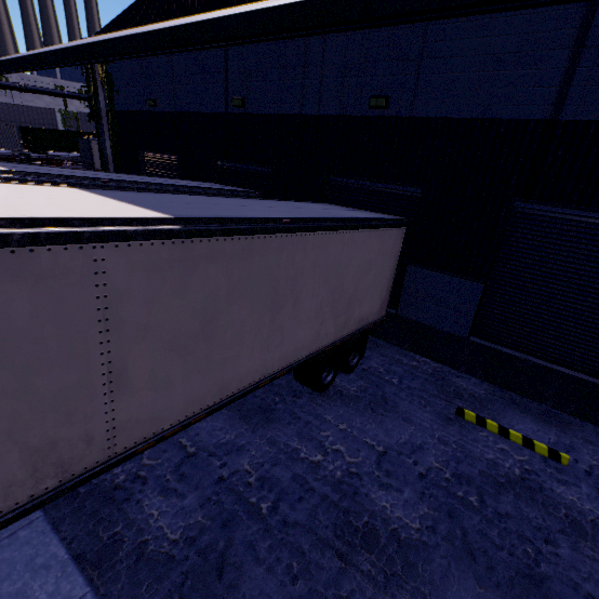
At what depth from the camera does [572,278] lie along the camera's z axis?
7.42 metres

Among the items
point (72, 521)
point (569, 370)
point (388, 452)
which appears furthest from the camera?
point (569, 370)

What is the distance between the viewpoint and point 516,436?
287 inches

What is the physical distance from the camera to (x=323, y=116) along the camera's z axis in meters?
9.78

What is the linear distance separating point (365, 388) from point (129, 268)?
6589 millimetres

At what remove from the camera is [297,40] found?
9.67m

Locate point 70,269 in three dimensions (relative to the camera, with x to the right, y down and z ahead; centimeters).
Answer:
(-199, -25, 303)

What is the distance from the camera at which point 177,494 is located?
5.21 metres

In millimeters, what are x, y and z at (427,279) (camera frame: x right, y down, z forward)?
(3392, -509, 9157)

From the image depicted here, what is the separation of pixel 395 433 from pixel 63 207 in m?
6.77

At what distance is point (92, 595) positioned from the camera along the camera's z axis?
11.4 ft

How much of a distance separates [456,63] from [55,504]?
10847 millimetres

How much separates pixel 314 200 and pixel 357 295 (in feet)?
13.6

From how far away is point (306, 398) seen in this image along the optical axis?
787 centimetres

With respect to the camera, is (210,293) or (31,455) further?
(210,293)

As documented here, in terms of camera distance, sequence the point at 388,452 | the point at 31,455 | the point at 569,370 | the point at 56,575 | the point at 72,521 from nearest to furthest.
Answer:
the point at 31,455 < the point at 56,575 < the point at 72,521 < the point at 388,452 < the point at 569,370

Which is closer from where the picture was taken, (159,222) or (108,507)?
(159,222)

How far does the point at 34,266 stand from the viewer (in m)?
2.81

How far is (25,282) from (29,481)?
198 centimetres

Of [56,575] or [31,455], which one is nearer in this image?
[31,455]

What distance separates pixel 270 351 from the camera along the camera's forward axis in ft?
19.1

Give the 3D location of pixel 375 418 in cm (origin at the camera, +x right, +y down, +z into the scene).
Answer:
(167, 263, 747)

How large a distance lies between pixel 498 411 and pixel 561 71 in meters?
7.18
